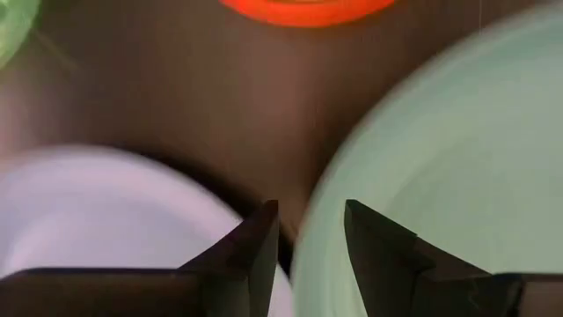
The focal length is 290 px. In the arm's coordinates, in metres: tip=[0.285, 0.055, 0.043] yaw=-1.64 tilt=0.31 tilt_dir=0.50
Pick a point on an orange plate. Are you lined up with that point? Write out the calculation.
Orange plate: pixel (286, 16)
Spot straight below the gripper: (318, 186)
Error right in the picture ≈ -0.015 m
Error up in the picture ≈ 0.089 m
Picture right, in the arm's axes = (cos(yaw), sin(yaw)) = (cos(-1.64), sin(-1.64)) = (-0.069, -0.998)
Picture up, in the arm's axes = (-sin(yaw), cos(yaw)) = (0.998, -0.069)
Move = error right × picture right + error up × picture up = -0.015 × (-0.069, -0.998) + 0.089 × (0.998, -0.069) = (0.090, 0.009) m
New position = tip + move = (0.285, 0.055) + (0.090, 0.009) = (0.375, 0.064) m
Length of the move = √(0.090² + 0.009²) = 0.090 m
Lined up (within 0.02 m)? 0.090 ≥ 0.02, so no
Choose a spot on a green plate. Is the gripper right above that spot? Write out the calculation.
Green plate: pixel (449, 161)
Spot straight below the gripper: (318, 186)
Error right in the picture ≈ 0.069 m
Error up in the picture ≈ 0.015 m
Picture right, in the arm's axes = (cos(yaw), sin(yaw)) = (cos(-1.64), sin(-1.64)) = (-0.069, -0.998)
Picture up, in the arm's axes = (-sin(yaw), cos(yaw)) = (0.998, -0.069)
Move = error right × picture right + error up × picture up = 0.069 × (-0.069, -0.998) + 0.015 × (0.998, -0.069) = (0.010, -0.070) m
New position = tip + move = (0.285, 0.055) + (0.010, -0.070) = (0.295, -0.015) m
Length of the move = √(0.010² + (-0.070)²) = 0.071 m
Lined up (within 0.02 m)? 0.071 ≥ 0.02, so no
